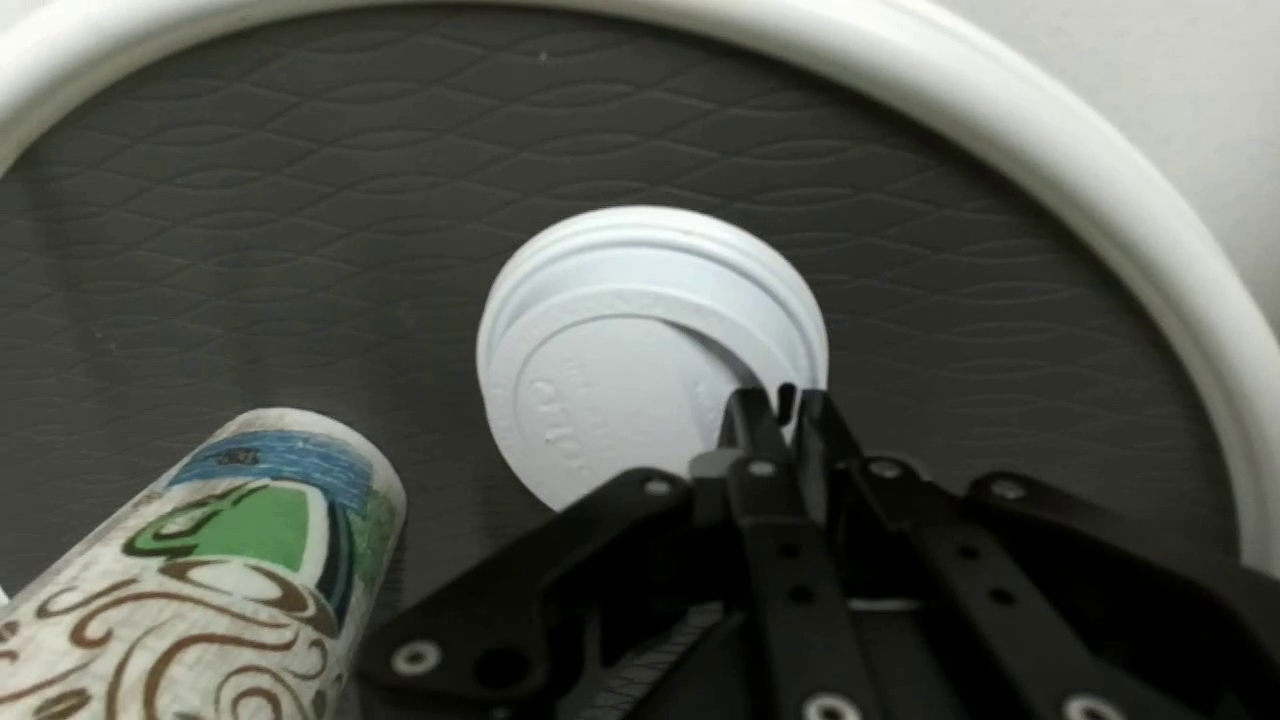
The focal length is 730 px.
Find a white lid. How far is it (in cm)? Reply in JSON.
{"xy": [609, 390], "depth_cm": 16.6}
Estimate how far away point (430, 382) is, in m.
0.21
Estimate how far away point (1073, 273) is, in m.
0.16
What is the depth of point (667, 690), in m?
0.08
